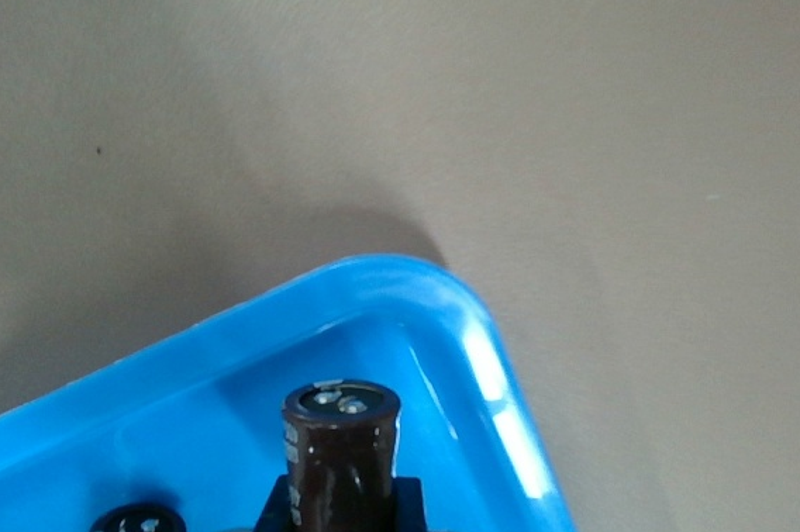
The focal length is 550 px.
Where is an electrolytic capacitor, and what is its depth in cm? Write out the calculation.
Location: (341, 507)
Edges: (290, 511), (395, 511)
Size in the image = 395 - 290 = 105 px
Actual size ≈ 2.6 cm
Distance = focal length * actual size / size in the image = 550 * 2.6 / 105 = 13.6 cm
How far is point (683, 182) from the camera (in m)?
0.177
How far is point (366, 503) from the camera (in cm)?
13.0
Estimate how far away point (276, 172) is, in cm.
16.5
